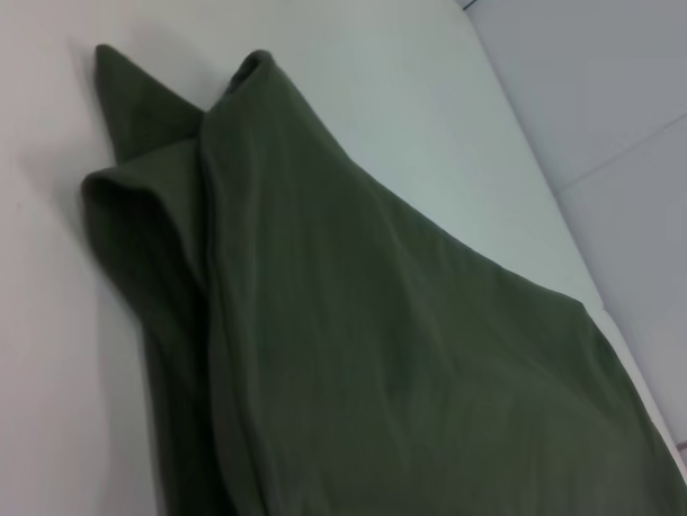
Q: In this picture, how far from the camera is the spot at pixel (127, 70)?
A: roughly 270 mm
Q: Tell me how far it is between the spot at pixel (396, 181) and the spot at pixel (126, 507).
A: roughly 344 mm
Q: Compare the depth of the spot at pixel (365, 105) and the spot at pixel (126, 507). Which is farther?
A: the spot at pixel (365, 105)
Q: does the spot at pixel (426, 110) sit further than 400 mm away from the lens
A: yes
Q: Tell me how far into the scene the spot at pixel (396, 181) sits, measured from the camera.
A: roughly 492 mm
